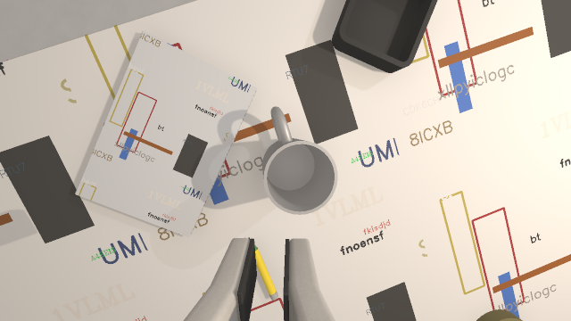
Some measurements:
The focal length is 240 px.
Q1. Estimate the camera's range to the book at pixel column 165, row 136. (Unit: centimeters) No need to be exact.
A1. 27 cm

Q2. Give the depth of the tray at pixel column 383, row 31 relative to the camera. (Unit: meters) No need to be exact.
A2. 0.29 m

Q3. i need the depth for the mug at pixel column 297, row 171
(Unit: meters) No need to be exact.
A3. 0.30 m

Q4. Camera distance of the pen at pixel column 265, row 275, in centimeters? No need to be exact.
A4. 31 cm

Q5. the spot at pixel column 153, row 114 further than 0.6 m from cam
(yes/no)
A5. no

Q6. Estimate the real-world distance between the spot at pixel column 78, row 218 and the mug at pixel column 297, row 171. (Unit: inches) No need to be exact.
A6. 10 in

